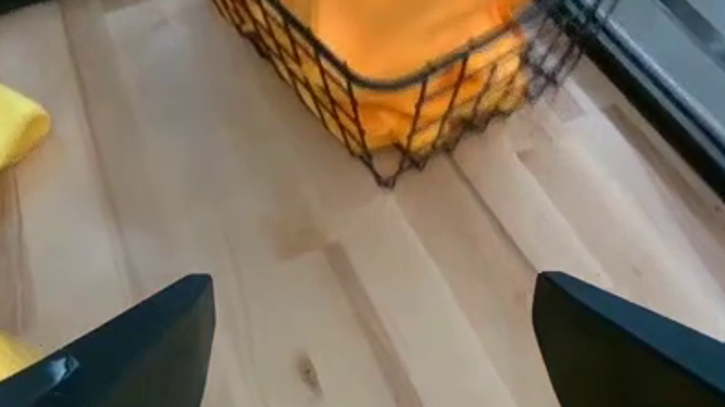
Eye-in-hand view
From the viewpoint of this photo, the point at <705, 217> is 374 millimetres away.
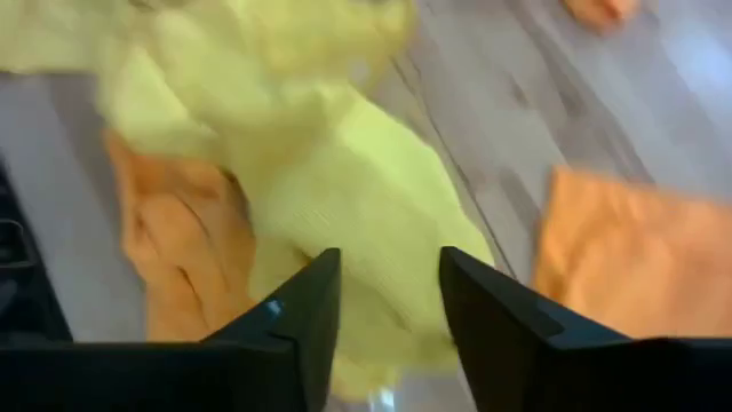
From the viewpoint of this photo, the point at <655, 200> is 312 millimetres away.
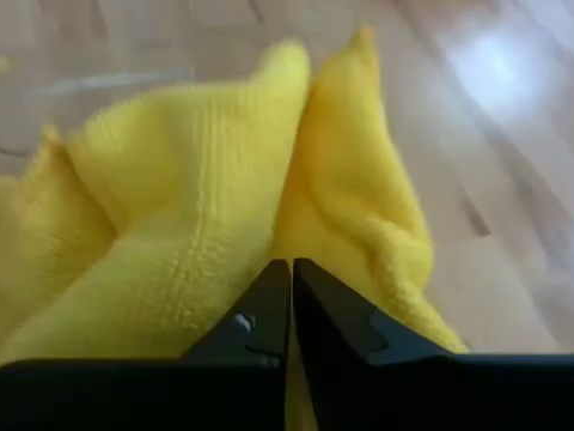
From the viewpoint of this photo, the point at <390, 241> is 100 millimetres away.
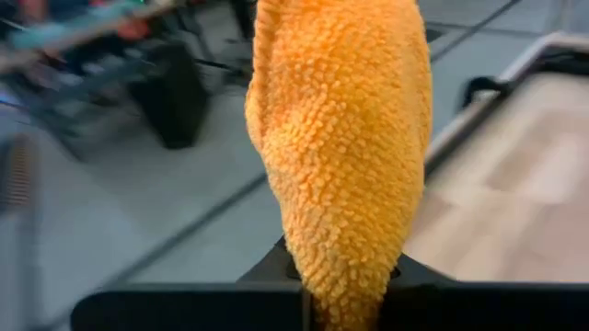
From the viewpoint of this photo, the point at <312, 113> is 68 millimetres away.
